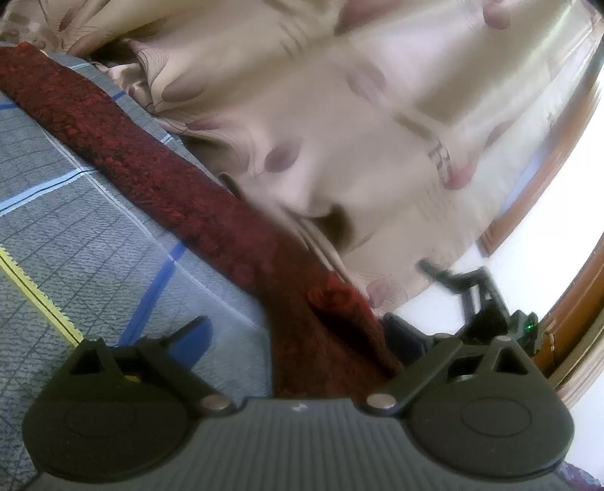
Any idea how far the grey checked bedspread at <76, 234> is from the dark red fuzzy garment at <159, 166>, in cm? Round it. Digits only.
14

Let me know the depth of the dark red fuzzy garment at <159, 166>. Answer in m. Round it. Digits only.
0.25

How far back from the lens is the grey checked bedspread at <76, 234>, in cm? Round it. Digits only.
13

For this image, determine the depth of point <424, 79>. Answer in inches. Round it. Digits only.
19

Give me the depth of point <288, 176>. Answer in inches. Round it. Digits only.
20

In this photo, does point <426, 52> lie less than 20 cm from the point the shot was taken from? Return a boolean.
false

